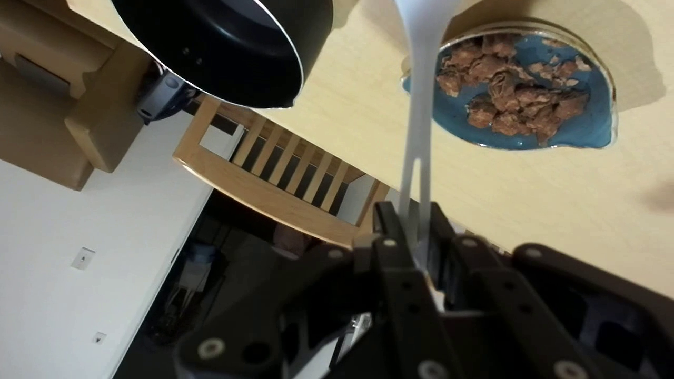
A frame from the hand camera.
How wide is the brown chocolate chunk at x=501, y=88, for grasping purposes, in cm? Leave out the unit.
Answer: 2.5
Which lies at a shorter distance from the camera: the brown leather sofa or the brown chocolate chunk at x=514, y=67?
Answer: brown chocolate chunk
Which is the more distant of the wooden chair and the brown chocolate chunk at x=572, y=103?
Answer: wooden chair
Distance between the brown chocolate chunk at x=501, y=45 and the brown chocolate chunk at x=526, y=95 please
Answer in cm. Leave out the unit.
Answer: 6.5
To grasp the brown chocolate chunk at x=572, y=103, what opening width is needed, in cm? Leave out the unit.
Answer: 2.8
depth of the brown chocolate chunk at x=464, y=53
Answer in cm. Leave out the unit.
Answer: 36.9
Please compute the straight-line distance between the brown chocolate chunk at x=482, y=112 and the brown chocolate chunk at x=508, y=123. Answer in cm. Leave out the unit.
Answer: 3.1
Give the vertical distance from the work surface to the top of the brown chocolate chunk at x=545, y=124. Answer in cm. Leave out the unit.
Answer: 3.3
